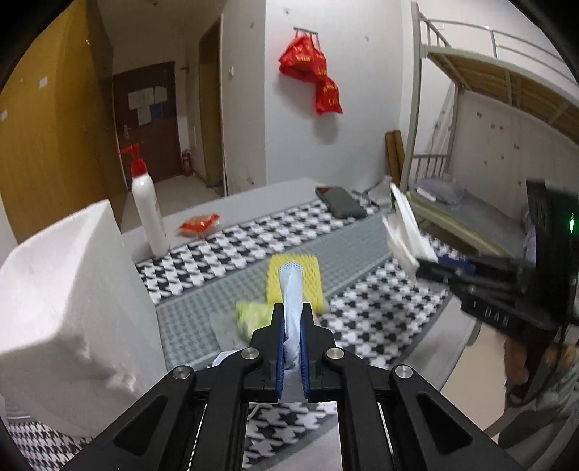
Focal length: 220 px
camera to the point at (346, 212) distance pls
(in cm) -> approx. 46.2 cm
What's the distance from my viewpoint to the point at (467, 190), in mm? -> approx. 1583 mm
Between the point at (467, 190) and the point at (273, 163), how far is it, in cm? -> approx. 182.6 cm
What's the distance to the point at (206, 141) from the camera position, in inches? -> approx. 93.2 in
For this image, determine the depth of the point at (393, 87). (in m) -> approx. 1.600 m
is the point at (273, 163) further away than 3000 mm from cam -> no
